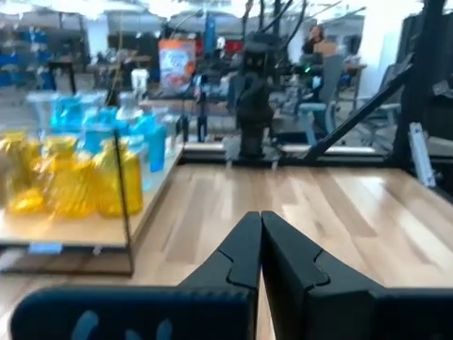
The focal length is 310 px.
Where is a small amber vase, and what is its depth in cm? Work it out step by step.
Pixel: (66, 171)
Edges: (65, 136), (67, 217)
Apparent size = √((67 - 65)² + (217 - 136)²) = 81 px
Actual size ≈ 10.6 cm
Depth = focal length · actual size / apparent size = 310 · 10.6 / 81 = 40.6 cm
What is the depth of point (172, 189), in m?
0.604
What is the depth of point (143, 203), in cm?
44.7
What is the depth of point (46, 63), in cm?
446.2
